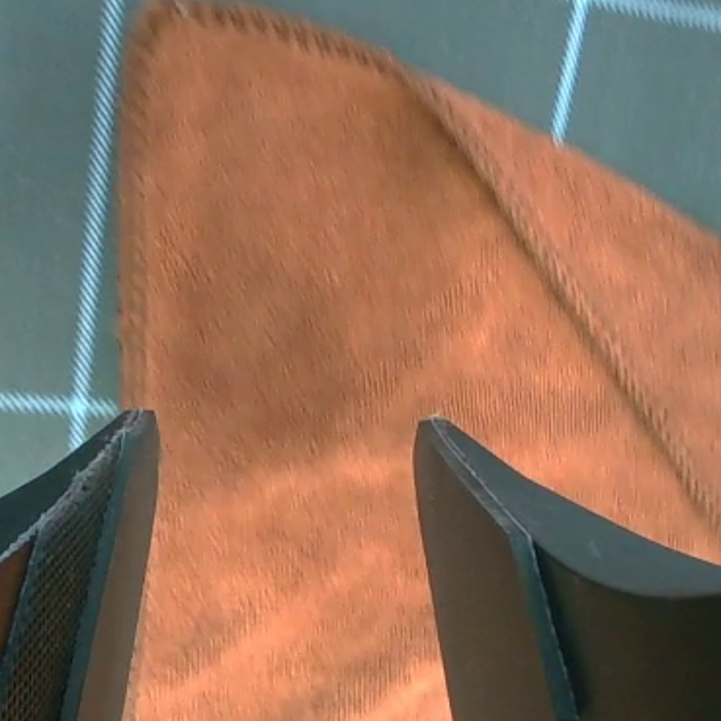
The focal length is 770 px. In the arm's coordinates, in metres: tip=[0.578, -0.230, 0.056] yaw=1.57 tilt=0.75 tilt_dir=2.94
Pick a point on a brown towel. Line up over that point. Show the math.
Brown towel: pixel (364, 254)
Where the gripper would land: (262, 399)
Gap right in the picture ≈ 0.023 m
Gap up in the picture ≈ 0.034 m
Picture right, in the arm's axes = (cos(yaw), sin(yaw)) = (cos(1.57), sin(1.57)) = (0.001, 1.000)
Picture up, in the arm's axes = (-sin(yaw), cos(yaw)) = (-1.000, 0.001)
Move = gap right × picture right + gap up × picture up = 0.023 × (0.001, 1.000) + 0.034 × (-1.000, 0.001) = (-0.034, 0.023) m
New position = tip + move = (0.578, -0.230) + (-0.034, 0.023) = (0.544, -0.207) m
Length of the move = √((-0.034)² + 0.023²) = 0.041 m
Lined up before the move (within 0.02 m)? 0.041 ≥ 0.02, so no
